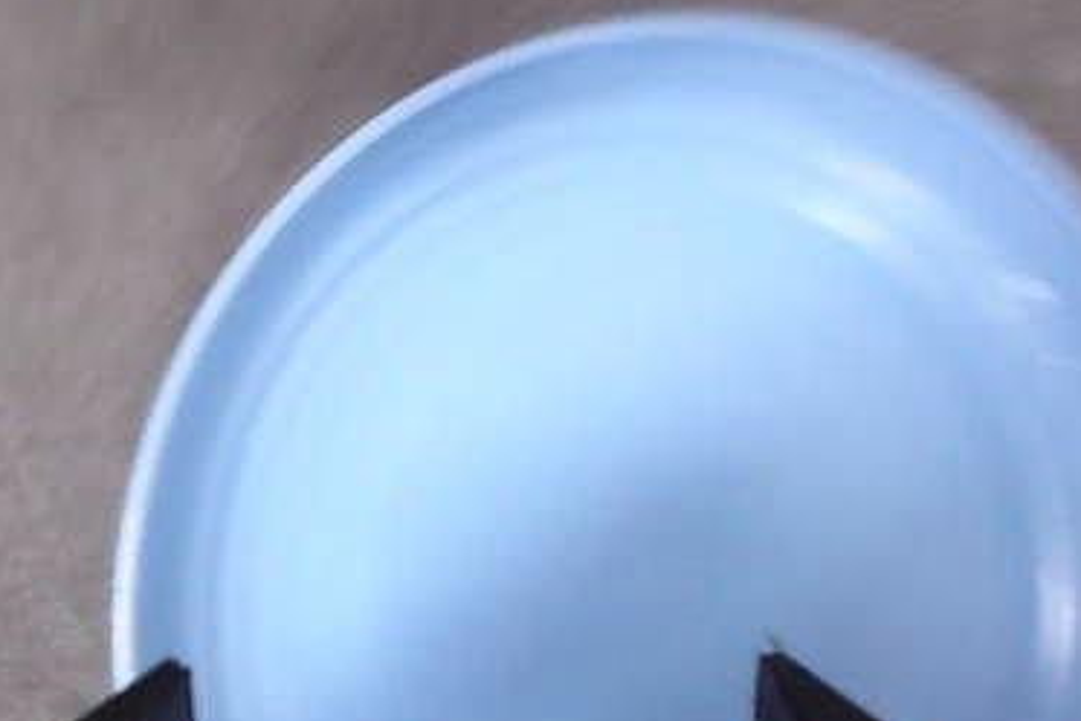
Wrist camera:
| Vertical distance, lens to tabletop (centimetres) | 23.0 |
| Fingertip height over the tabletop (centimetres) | 10.9 |
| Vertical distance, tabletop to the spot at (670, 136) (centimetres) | 1.5 |
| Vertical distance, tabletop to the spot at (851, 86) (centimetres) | 2.3 |
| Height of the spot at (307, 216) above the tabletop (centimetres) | 2.7 |
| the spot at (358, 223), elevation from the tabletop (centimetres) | 2.0 |
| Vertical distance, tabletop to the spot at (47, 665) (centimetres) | 0.0 |
